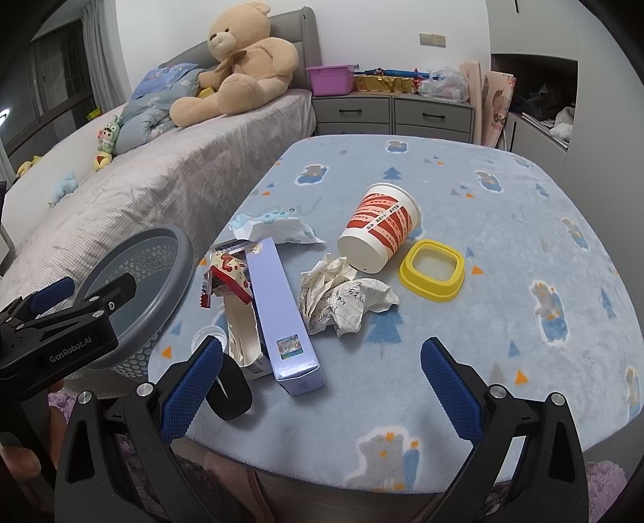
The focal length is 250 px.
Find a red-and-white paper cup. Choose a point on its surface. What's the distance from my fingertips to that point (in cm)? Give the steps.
Where the fingertips would meet: pixel (324, 337), depth ≈ 12.9 cm
Red-and-white paper cup: pixel (380, 227), depth ≈ 22.8 cm
Ahead = object depth − fingertip depth = 22.8 − 12.9 = 9.9 cm
Right of the fingertips ≈ 5.4 cm
Down from the fingertips ≈ -7.6 cm
Total distance = √(ahead² + right² + down²) = √(9.9² + 5.4² + (-7.6)²) = 13.6 cm
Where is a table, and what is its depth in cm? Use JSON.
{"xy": [503, 250], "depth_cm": 25.7}
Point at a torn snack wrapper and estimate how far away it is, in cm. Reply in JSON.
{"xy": [228, 278], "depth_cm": 18.3}
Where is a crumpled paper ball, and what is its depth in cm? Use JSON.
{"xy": [342, 298], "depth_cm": 19.7}
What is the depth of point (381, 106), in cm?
111.8
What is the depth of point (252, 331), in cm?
18.5
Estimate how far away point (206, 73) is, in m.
1.08
